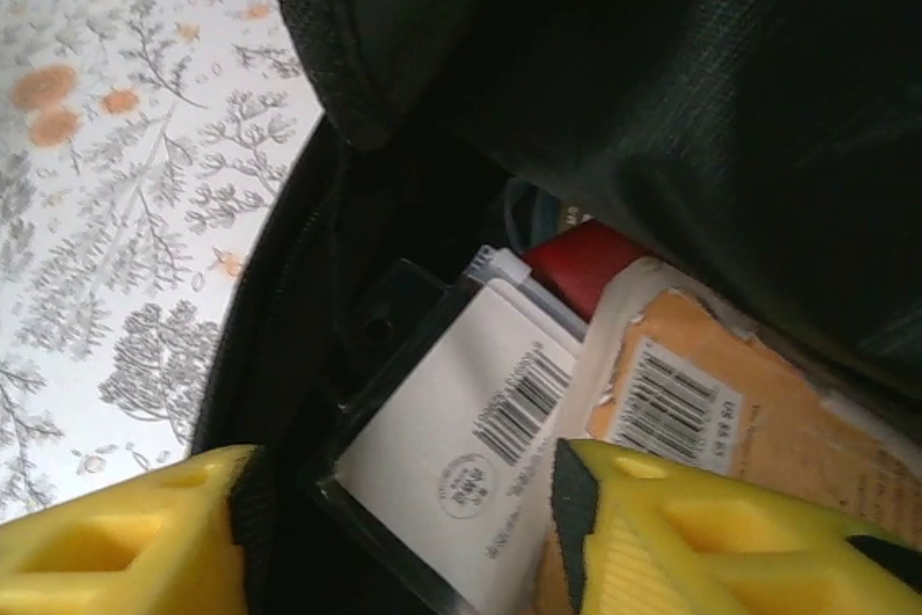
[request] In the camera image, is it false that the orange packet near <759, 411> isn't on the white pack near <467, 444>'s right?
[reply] Yes
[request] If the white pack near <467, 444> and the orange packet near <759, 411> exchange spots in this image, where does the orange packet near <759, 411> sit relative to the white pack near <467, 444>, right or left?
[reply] Left
